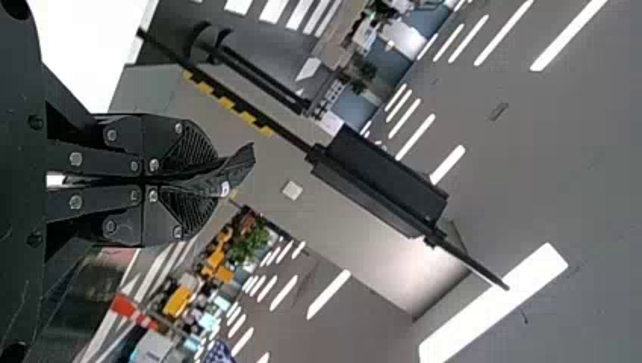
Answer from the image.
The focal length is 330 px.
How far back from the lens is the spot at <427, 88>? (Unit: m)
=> Roughly 8.133 m from the viewpoint.
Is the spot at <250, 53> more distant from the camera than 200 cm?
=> yes
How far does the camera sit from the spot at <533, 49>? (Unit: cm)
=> Looks like 402.5 cm.
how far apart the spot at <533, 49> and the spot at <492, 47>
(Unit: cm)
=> I'd say 162.9 cm.
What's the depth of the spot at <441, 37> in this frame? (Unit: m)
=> Estimated at 10.764 m.
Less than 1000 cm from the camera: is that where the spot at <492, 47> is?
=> yes
